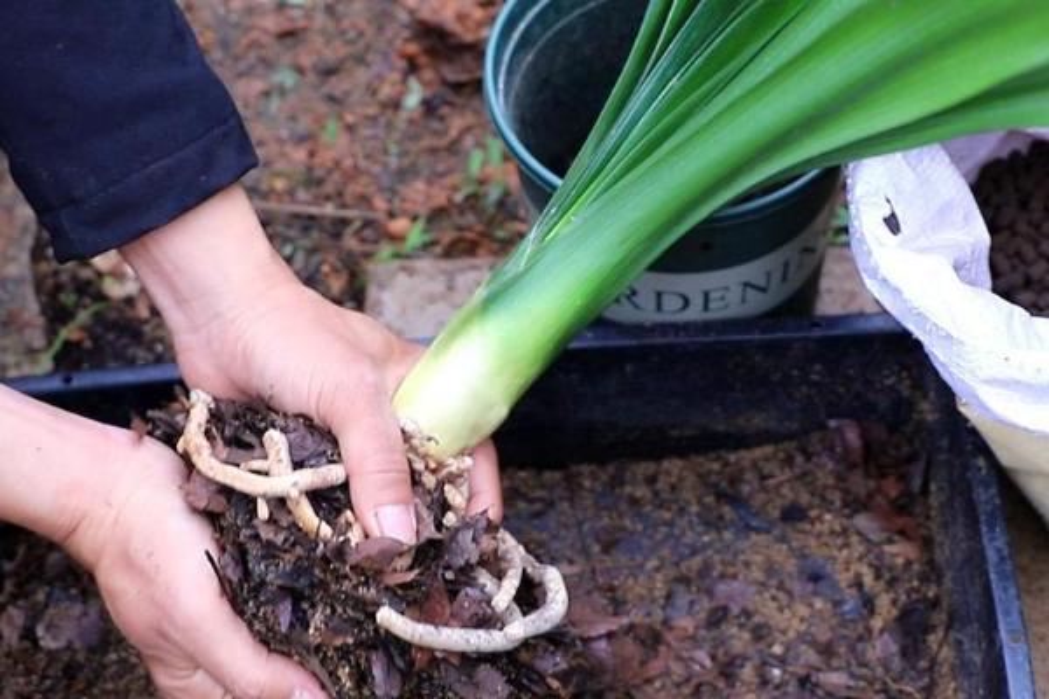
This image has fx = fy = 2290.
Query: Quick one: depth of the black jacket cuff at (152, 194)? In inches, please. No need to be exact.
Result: 40 inches
